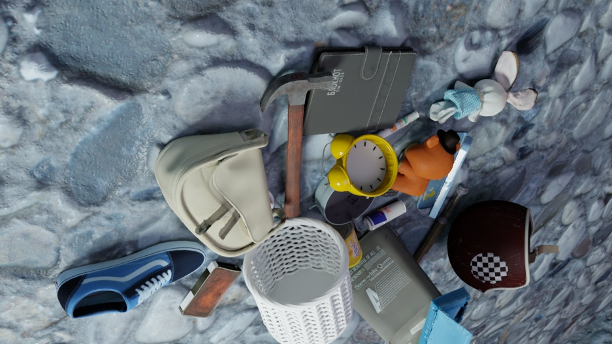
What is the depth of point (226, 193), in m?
0.886
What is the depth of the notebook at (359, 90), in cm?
103.5
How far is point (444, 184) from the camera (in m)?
1.305
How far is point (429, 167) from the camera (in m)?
1.155
